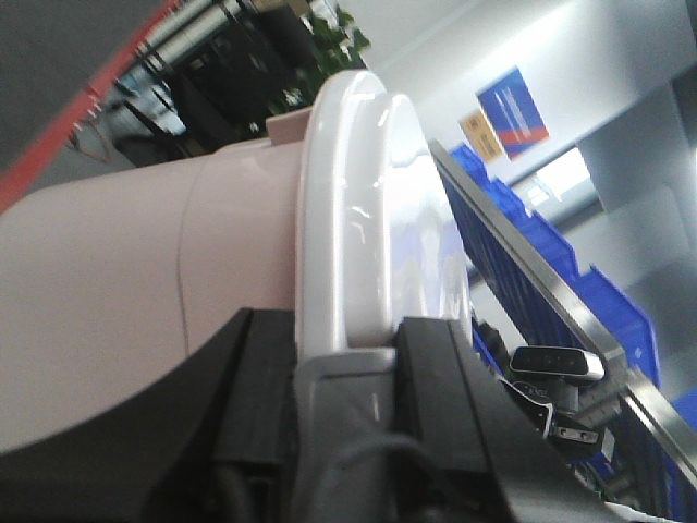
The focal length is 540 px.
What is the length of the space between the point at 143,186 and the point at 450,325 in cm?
12.2

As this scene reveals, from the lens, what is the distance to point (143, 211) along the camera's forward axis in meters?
0.171

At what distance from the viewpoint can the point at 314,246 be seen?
0.110 metres

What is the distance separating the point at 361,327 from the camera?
0.104m

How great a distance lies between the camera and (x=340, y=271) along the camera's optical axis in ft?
0.351

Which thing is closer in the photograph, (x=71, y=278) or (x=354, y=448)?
(x=354, y=448)

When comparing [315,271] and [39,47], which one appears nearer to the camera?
[315,271]

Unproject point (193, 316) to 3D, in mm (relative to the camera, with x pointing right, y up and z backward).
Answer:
(-40, -22, -151)

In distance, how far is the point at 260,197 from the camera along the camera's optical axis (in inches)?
5.83

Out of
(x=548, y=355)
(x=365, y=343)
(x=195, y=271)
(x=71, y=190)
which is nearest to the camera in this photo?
(x=365, y=343)

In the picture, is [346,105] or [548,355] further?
[548,355]

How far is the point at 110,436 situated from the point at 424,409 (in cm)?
4.4

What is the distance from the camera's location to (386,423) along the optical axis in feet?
0.297

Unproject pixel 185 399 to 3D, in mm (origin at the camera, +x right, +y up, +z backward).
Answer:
(-22, -24, -79)

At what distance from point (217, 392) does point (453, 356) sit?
0.041 meters

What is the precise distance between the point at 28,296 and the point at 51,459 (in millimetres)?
139

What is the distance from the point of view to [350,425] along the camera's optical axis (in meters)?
0.088

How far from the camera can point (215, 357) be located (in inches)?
3.61

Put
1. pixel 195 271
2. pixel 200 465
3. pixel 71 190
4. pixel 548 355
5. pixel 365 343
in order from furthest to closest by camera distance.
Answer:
pixel 548 355 → pixel 71 190 → pixel 195 271 → pixel 365 343 → pixel 200 465

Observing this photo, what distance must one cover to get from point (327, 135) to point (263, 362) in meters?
0.059

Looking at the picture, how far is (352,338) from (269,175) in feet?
0.219

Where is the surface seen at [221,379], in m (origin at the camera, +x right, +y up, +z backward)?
(-0.018, -0.022, -0.085)

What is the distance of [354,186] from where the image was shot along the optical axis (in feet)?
0.394
